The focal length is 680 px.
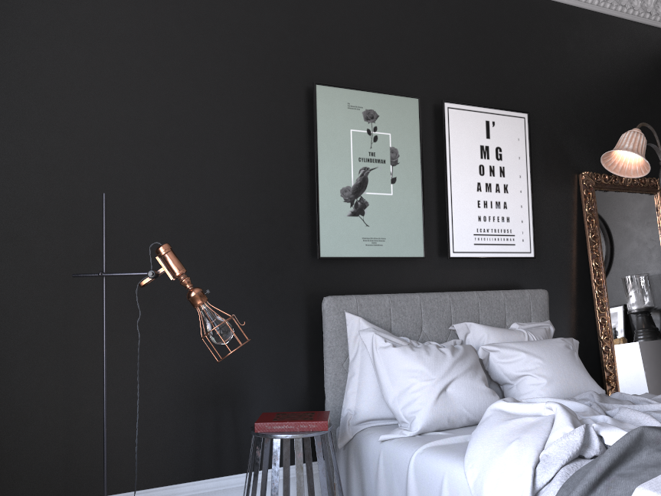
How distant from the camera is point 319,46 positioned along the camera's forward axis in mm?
4208

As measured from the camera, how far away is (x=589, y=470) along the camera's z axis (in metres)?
2.40

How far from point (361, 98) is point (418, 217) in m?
0.85

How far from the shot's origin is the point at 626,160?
458cm

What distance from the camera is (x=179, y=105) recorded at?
3.77 m

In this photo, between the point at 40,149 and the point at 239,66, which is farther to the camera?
the point at 239,66

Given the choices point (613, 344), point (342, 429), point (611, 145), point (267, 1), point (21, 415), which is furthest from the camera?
point (611, 145)

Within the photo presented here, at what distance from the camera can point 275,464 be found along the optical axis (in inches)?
124

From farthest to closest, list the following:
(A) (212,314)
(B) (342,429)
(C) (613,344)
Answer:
(C) (613,344) → (B) (342,429) → (A) (212,314)

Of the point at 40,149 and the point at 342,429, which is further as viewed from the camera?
the point at 342,429

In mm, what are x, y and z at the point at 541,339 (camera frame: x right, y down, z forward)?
(1392, 603, 4439)

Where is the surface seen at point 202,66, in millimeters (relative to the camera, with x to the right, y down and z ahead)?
(-722, -1028, 3851)

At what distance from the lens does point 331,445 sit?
327cm

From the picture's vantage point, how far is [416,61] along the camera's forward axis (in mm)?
4549

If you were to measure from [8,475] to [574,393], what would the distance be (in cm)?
301

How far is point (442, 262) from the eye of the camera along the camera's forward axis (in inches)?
179

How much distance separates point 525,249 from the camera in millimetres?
4826

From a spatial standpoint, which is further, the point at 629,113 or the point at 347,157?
the point at 629,113

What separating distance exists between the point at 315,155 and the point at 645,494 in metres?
2.61

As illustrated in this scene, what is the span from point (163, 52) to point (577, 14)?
337 cm

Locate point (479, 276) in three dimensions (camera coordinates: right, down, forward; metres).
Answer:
(1.03, 0.20, 4.68)

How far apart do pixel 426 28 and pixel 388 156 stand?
0.99 m

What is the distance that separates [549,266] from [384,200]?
152 cm
